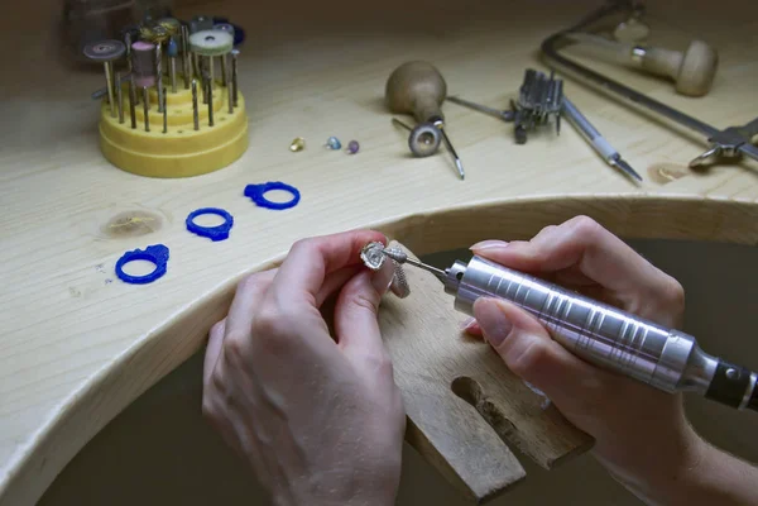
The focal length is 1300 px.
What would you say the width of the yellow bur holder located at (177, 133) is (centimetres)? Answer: 7.3 centimetres
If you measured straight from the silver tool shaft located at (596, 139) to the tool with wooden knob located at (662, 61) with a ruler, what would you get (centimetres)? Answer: 9.5 centimetres
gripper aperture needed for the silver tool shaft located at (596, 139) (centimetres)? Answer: 0.8 centimetres
